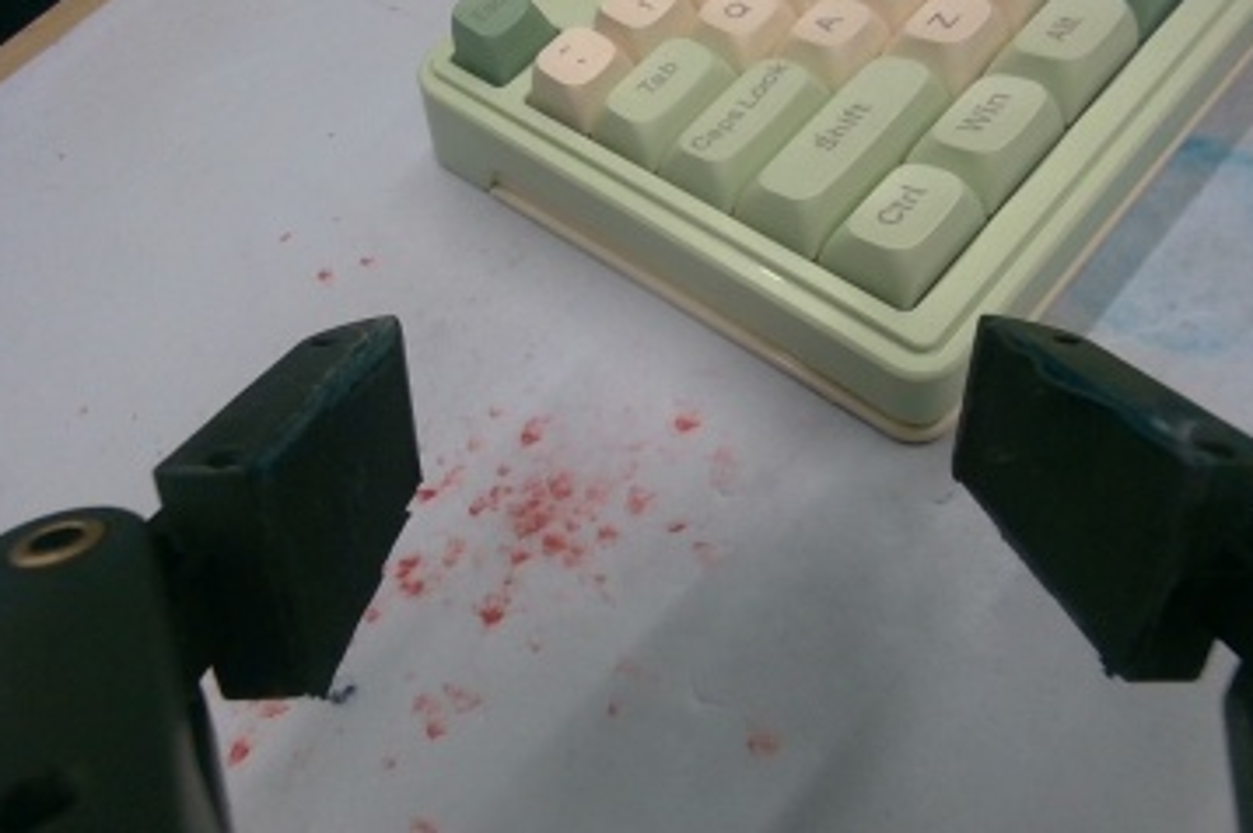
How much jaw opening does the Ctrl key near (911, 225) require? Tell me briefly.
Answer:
To grasp the Ctrl key near (911, 225), the gripper must open about 2.2 cm.
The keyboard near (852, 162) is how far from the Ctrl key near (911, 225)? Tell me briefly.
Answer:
Going straight from the Ctrl key near (911, 225) to the keyboard near (852, 162) covers 1.7 cm.
